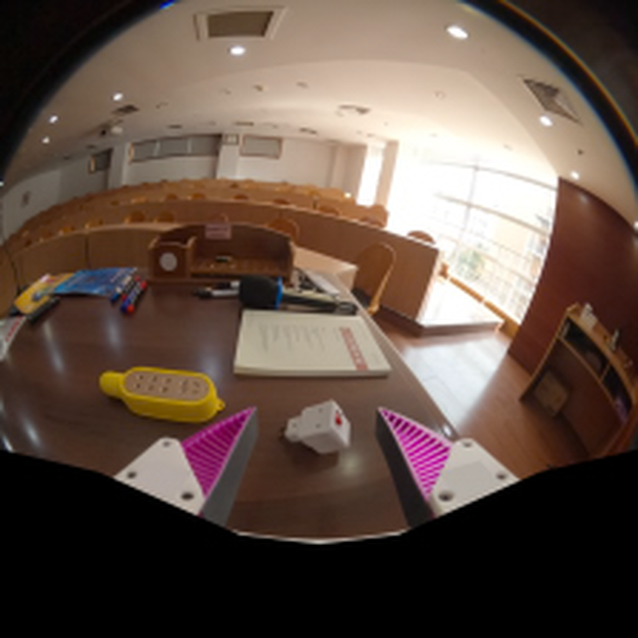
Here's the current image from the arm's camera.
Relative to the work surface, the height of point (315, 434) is 4.4cm.
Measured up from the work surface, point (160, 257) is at 6.8cm.
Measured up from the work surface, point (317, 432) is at 4.9cm.
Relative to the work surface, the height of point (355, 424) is 0.0cm.
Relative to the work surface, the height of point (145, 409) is 1.9cm.
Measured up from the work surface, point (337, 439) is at 3.9cm.
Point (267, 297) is 3.3cm above the work surface.
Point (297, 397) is 0.0cm above the work surface.
